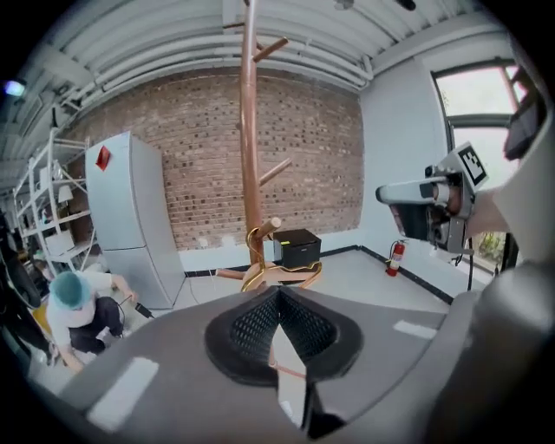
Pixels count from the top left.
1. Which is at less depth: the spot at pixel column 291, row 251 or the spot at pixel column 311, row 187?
The spot at pixel column 291, row 251.
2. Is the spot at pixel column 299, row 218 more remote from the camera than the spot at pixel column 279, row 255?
Yes
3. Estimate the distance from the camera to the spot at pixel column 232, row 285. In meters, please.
About 1.26 meters from the camera.
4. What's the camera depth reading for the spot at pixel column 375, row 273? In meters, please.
Maybe 1.27 meters.
